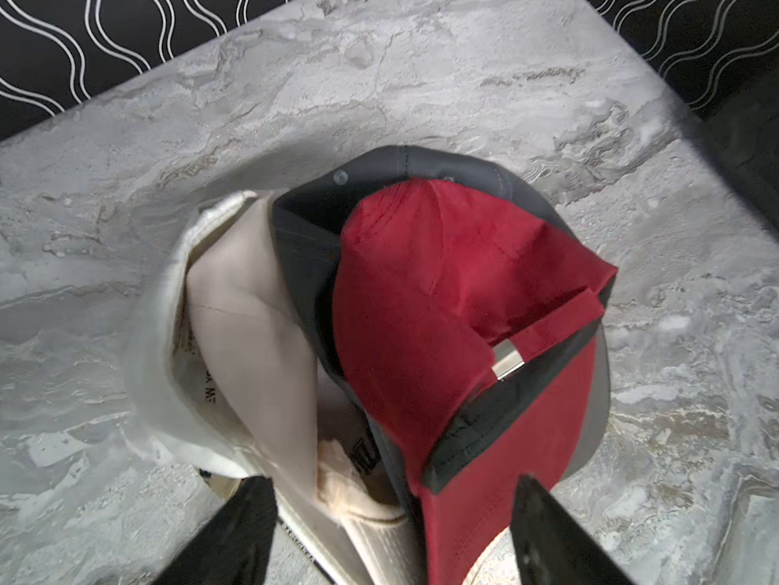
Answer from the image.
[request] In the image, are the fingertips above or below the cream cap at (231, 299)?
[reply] Below
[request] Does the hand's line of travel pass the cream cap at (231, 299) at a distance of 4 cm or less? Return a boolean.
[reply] False
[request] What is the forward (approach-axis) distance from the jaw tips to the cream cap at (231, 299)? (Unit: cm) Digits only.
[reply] 8.1
